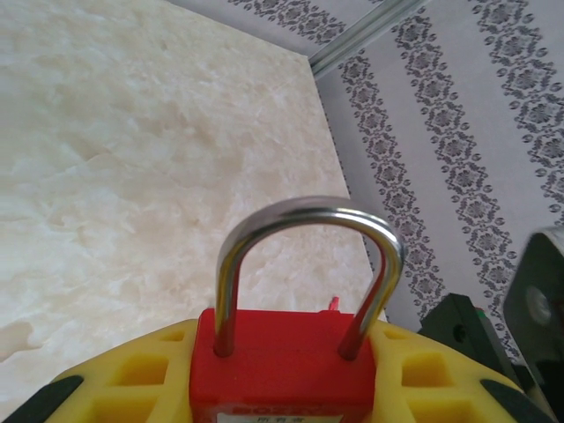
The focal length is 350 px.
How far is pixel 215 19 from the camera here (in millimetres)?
590

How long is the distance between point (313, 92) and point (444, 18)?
27.3 cm

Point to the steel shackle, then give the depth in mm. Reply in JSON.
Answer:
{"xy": [308, 211], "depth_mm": 49}

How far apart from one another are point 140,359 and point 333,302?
1.765 feet

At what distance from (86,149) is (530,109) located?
25.56 inches

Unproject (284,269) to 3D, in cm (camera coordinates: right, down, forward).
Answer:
(1.2, 8.3, 52.6)

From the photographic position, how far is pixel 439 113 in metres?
0.648

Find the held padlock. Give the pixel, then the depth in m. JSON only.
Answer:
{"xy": [280, 370], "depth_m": 0.071}

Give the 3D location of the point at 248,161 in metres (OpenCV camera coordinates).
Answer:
(-0.043, -0.082, 0.539)

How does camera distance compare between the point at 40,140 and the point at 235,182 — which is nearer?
the point at 40,140

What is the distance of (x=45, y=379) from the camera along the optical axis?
0.949 ft

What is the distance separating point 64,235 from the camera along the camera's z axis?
33.0 centimetres

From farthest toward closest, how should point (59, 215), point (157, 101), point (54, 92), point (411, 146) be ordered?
point (411, 146)
point (157, 101)
point (54, 92)
point (59, 215)

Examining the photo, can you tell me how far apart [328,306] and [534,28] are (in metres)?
0.550

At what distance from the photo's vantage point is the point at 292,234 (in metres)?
0.562

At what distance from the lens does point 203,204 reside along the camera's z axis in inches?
17.91

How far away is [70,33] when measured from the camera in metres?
0.392

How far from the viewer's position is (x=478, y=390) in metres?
0.059

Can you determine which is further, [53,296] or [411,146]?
[411,146]
